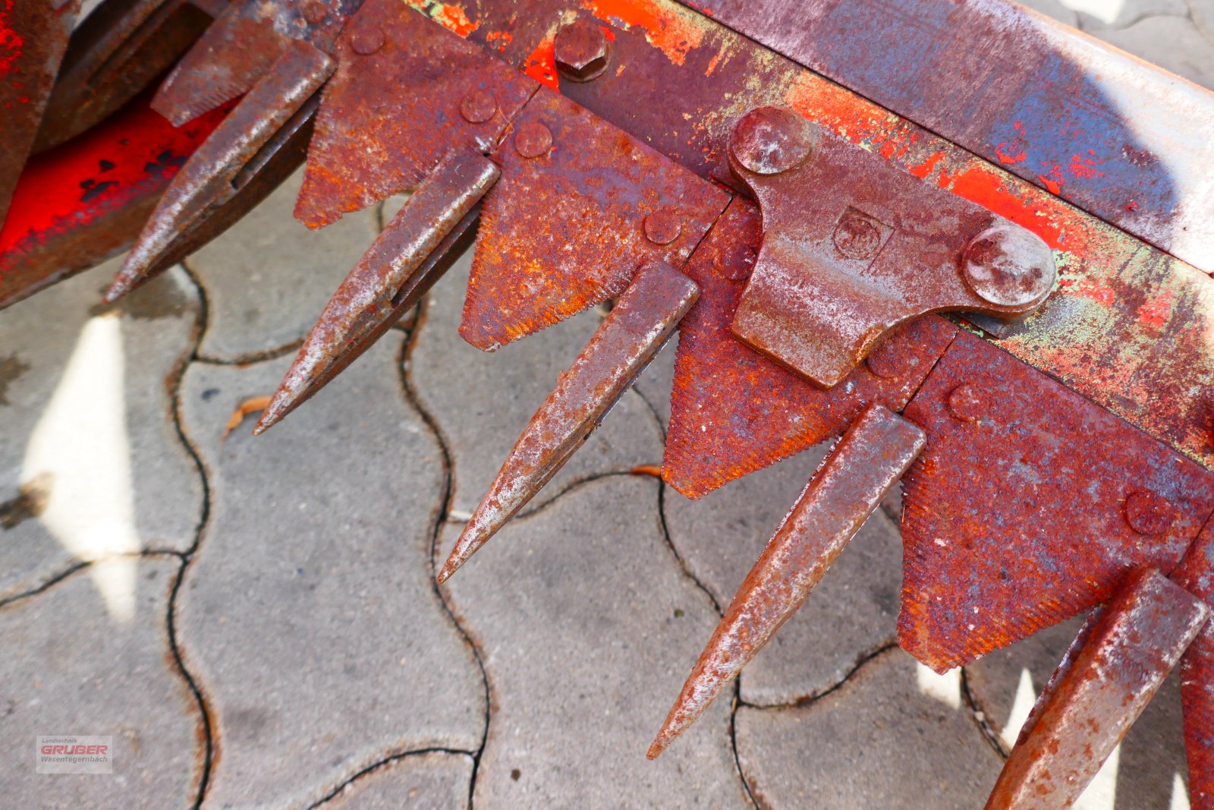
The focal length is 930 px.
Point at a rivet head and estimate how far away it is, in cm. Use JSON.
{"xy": [1009, 266], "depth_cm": 25.0}
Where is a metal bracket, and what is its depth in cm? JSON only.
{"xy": [863, 248], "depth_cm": 26.3}
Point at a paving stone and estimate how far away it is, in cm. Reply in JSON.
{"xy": [514, 398], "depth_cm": 43.0}
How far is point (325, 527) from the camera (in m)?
0.397
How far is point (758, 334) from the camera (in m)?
0.266
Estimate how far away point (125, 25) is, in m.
0.333
